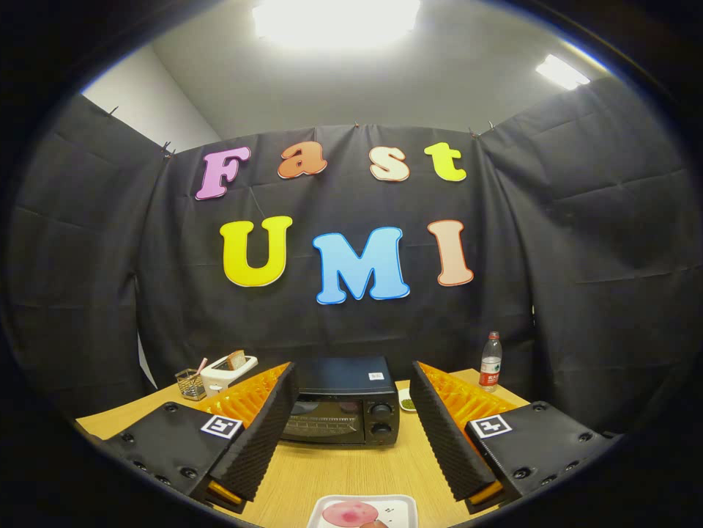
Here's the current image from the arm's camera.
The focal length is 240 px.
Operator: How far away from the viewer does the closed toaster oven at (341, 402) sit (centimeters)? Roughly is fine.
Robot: Roughly 35 cm
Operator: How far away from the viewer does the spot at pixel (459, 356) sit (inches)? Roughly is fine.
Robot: Roughly 32 in
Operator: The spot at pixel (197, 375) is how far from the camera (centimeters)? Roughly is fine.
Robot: Roughly 57 cm
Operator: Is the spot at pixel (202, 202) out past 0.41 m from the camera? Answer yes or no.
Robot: Yes
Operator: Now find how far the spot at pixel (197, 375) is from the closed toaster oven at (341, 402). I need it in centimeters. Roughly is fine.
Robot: Roughly 55 cm
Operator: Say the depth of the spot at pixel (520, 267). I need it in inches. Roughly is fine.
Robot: Roughly 31 in
